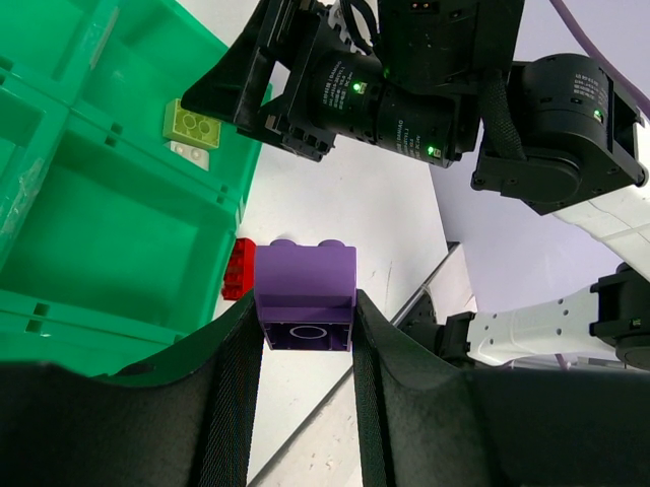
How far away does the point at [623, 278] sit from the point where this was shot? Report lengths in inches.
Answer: The depth is 14.9 inches.
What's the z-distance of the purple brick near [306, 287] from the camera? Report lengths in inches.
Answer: 4.7 inches, roughly.
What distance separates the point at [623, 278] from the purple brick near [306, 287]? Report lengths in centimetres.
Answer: 39.2 centimetres or so.
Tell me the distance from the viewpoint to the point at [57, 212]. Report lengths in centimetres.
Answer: The point at [57, 212] sits about 29.5 centimetres away.
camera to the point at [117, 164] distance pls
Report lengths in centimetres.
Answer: I'd say 27.2 centimetres.
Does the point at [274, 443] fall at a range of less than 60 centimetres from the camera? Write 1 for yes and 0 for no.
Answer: 1
